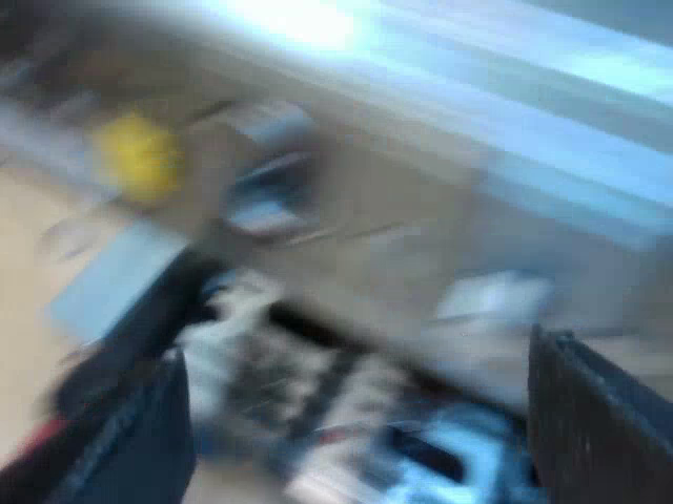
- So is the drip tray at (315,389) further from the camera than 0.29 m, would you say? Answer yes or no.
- yes
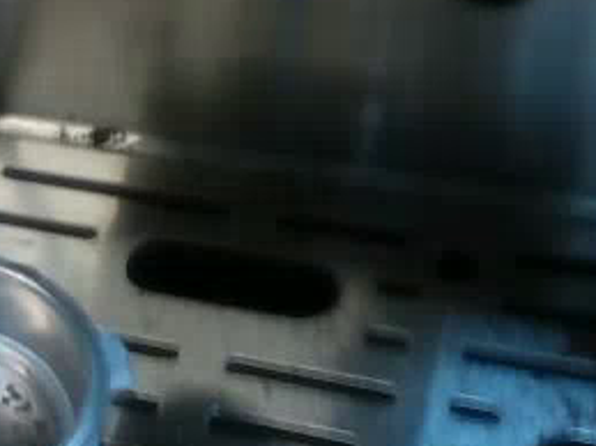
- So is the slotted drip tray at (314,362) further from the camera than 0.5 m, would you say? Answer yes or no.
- no
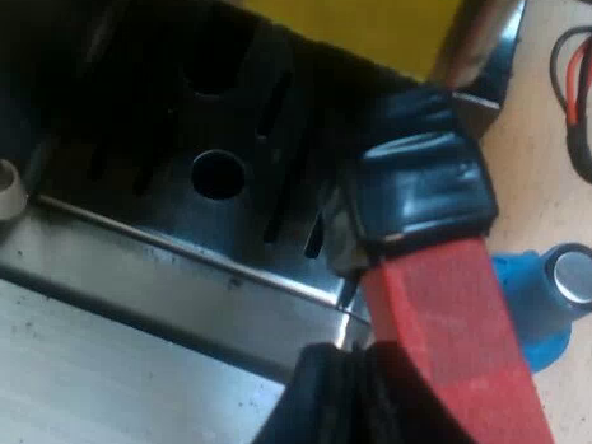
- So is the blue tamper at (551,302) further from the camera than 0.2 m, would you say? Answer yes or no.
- yes
